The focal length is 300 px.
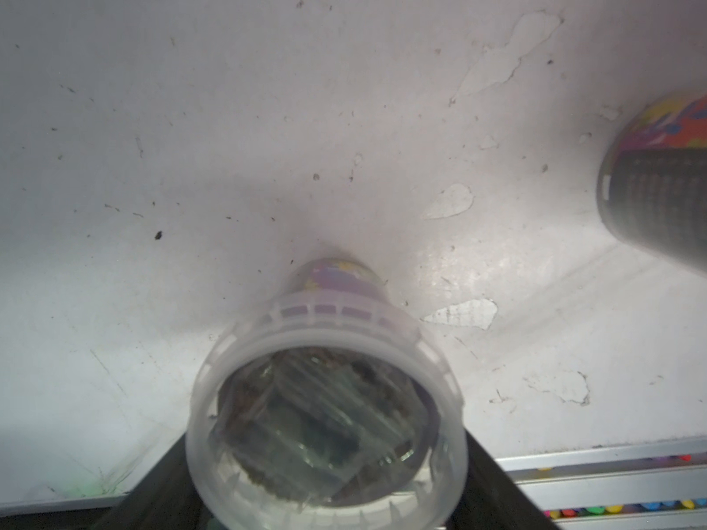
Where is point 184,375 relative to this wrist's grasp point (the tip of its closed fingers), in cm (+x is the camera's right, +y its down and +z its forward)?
(-7.7, 0.3, 4.8)

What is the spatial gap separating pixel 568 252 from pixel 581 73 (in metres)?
0.06

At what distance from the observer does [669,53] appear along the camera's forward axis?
0.10 metres

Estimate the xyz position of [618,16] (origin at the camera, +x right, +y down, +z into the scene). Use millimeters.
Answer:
(83, -73, 101)

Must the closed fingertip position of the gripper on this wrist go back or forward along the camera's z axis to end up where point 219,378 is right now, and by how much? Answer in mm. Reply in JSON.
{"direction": "back", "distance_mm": 30}

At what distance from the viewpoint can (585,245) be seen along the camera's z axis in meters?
0.12

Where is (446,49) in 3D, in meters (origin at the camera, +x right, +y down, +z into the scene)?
(0.031, -0.068, 0.102)

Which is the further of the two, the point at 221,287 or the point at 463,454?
the point at 221,287

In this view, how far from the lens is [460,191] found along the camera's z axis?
0.384 feet

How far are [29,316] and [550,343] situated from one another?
245 millimetres

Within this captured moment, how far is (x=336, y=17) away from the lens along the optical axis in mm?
99

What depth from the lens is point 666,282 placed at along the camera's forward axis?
12.9 centimetres

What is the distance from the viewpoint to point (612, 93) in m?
0.11

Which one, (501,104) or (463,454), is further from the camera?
(501,104)

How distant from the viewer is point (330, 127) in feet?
0.36

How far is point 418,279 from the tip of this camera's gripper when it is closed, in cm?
6.5

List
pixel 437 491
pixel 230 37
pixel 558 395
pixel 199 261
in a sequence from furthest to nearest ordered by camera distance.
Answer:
pixel 558 395, pixel 199 261, pixel 230 37, pixel 437 491

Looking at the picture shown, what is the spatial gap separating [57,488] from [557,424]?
28.8cm

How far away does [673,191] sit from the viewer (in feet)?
0.29

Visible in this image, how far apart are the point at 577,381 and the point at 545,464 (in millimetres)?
50

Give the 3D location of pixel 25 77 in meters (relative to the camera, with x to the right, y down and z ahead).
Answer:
(-0.125, -0.067, 0.101)

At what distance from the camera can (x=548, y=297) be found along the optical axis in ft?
0.43

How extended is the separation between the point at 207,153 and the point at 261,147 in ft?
0.07

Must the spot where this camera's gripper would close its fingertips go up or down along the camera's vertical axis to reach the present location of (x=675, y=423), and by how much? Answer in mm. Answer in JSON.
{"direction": "down", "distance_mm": 19}

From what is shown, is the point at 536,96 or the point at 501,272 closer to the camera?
the point at 536,96

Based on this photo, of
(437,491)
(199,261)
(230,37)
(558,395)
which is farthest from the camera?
(558,395)
